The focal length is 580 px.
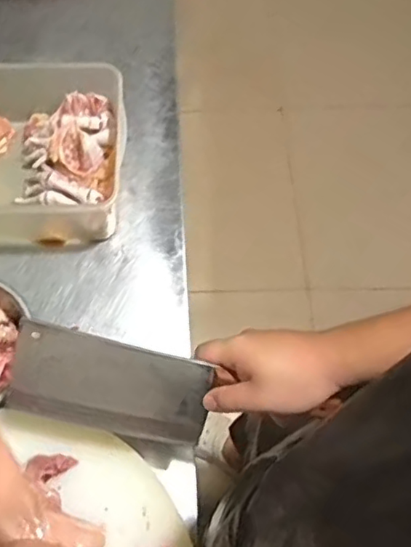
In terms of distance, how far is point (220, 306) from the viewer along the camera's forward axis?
5.140ft

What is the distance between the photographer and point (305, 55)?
6.017 feet

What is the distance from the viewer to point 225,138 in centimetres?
174.1

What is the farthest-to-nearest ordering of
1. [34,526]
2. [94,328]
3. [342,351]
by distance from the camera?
[94,328] → [34,526] → [342,351]

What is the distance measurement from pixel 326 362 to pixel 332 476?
0.16m

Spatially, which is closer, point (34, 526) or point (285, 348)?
point (285, 348)

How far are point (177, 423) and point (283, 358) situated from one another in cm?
13.9

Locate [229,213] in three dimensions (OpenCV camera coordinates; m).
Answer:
(0.066, -0.182, 1.726)

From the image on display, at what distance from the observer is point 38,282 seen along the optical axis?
0.73 m

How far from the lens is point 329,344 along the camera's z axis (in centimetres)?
50.5

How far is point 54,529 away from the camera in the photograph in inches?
22.43

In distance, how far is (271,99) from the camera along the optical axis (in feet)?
5.89

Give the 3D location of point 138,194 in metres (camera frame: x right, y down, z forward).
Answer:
(-0.095, -0.112, 0.796)

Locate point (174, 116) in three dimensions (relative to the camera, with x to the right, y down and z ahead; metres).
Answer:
(-0.046, -0.231, 0.834)

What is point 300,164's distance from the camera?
5.840 ft

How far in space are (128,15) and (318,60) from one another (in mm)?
1037

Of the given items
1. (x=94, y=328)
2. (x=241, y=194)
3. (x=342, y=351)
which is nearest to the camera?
(x=342, y=351)

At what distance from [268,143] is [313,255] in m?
0.36

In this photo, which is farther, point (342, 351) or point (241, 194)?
point (241, 194)

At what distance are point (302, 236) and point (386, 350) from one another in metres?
1.29

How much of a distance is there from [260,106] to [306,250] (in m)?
0.46

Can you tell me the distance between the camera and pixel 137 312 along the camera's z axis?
74.0 cm

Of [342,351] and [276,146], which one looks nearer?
[342,351]
